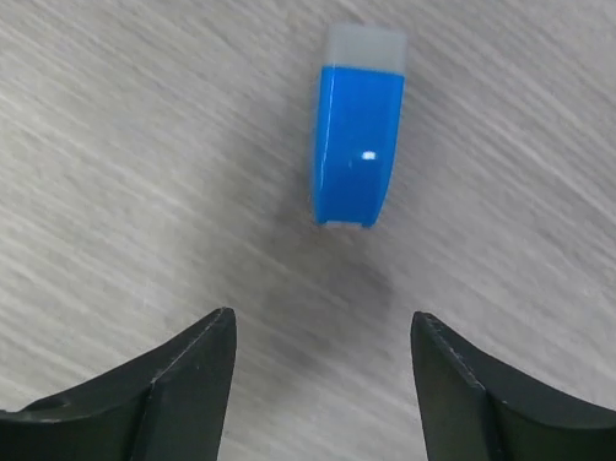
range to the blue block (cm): 12.2
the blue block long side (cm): 5.0
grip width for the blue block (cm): 2.2
